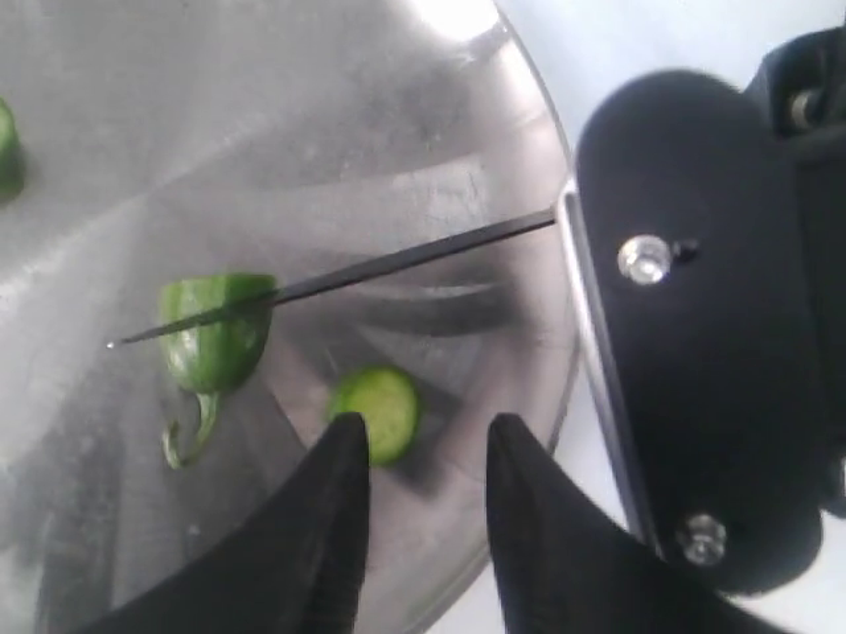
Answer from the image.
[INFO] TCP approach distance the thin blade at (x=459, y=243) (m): 0.097
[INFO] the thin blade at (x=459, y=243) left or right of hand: right
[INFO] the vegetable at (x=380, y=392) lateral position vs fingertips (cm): 1.3 left
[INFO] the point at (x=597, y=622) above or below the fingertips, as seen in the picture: below
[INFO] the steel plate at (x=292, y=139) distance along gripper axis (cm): 9.7
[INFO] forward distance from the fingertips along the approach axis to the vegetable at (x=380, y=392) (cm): 5.1
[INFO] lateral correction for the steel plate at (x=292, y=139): left
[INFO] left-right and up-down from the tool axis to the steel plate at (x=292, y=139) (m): 0.040 left / 0.045 up
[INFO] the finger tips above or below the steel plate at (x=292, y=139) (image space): below
